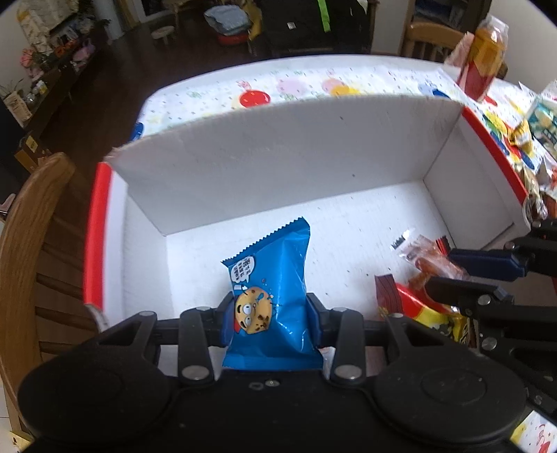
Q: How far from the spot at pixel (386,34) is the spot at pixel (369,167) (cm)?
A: 219.8 centimetres
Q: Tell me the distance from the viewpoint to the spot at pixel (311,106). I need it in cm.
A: 14.8 centimetres
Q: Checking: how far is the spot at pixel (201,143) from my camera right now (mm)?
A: 154 millimetres
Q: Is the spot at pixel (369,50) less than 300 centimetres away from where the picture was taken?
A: yes
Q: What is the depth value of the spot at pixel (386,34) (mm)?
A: 1481 millimetres
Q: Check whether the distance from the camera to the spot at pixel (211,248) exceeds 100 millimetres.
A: yes
